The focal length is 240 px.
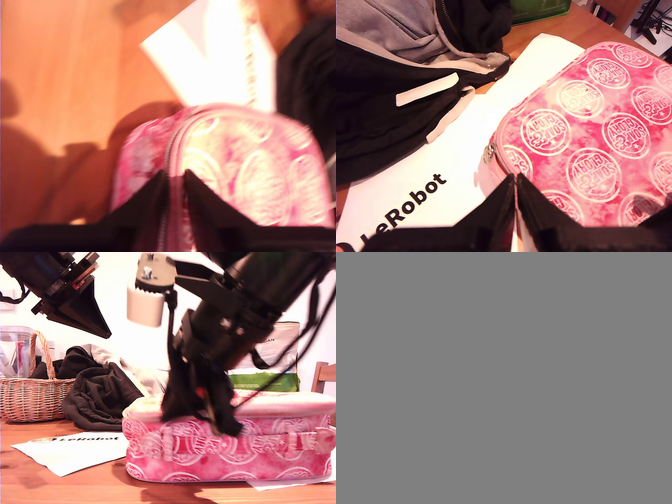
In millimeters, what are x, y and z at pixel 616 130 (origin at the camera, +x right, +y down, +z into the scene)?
(123, 1, 269)

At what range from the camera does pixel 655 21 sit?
1.10 m

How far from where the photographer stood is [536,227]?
0.08 metres

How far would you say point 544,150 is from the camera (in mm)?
251

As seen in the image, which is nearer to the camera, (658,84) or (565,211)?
(565,211)

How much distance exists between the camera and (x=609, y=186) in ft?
0.77

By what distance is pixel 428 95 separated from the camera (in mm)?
382

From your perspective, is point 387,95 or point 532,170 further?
point 387,95

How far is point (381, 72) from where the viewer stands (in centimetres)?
34.4

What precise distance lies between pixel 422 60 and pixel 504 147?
243 mm

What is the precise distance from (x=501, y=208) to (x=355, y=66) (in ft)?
1.06

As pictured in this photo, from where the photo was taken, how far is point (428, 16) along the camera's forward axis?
364 millimetres

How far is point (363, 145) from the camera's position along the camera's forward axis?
0.32 m

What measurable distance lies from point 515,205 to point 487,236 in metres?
0.06

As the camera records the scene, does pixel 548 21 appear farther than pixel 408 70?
Yes

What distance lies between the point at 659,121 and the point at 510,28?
27.3cm

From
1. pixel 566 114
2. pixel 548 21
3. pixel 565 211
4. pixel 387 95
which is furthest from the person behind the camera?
pixel 548 21

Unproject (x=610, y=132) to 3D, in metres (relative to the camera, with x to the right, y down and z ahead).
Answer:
(0.115, 0.003, 0.267)

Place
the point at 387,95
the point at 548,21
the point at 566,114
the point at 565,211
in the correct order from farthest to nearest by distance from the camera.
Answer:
the point at 548,21 > the point at 387,95 > the point at 566,114 > the point at 565,211

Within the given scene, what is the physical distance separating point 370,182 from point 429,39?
22.9cm

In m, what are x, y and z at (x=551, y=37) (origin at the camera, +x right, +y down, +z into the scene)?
(0.091, -0.189, 0.493)

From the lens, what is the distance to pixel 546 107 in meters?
0.28

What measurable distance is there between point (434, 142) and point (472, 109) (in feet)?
0.26
